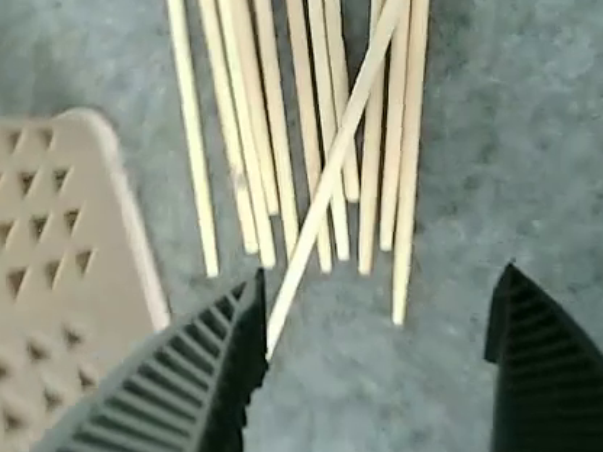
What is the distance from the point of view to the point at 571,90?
7.19 inches

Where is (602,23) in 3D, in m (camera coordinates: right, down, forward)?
(0.083, -0.056, 0.177)

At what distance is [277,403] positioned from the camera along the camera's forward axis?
239mm

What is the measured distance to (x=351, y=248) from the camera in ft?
0.73

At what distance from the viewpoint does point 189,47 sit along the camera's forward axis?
0.22 m

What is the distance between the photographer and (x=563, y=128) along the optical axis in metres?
0.19

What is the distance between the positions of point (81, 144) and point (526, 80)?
0.15 meters

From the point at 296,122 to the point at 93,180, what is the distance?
7.9 cm

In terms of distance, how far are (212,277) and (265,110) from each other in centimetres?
6.5

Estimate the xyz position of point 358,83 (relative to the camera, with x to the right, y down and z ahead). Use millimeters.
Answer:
(18, -44, 201)

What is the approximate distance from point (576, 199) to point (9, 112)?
207 mm

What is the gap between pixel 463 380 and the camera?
219 mm

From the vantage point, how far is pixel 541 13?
0.18 metres

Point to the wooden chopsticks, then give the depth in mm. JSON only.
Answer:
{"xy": [302, 67], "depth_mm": 209}

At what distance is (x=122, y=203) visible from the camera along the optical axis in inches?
9.68
